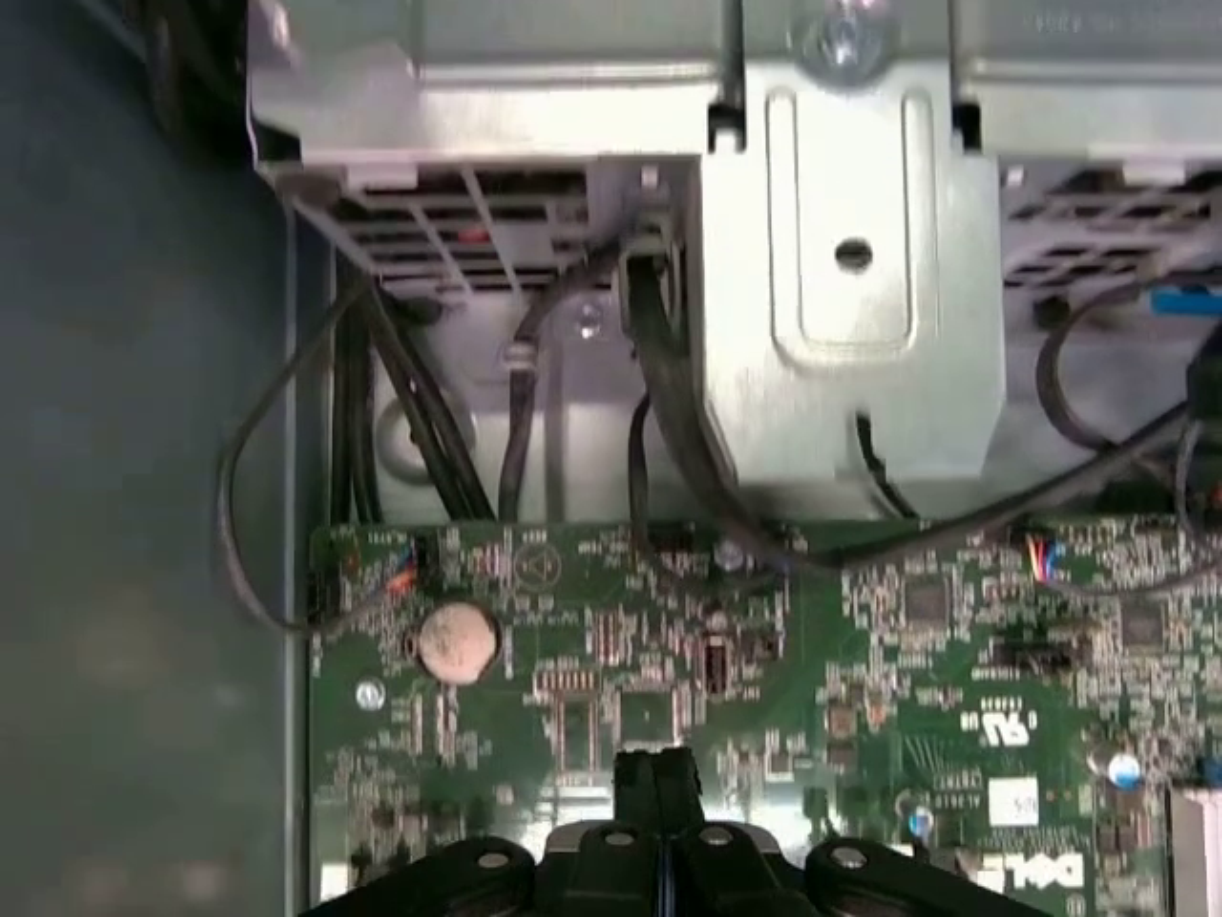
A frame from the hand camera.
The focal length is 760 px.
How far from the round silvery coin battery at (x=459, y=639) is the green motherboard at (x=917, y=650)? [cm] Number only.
12.1
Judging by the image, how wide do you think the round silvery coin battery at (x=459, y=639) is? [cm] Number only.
2.1
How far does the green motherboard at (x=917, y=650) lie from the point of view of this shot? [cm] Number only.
20.1
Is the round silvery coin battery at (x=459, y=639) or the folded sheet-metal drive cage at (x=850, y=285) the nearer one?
folded sheet-metal drive cage
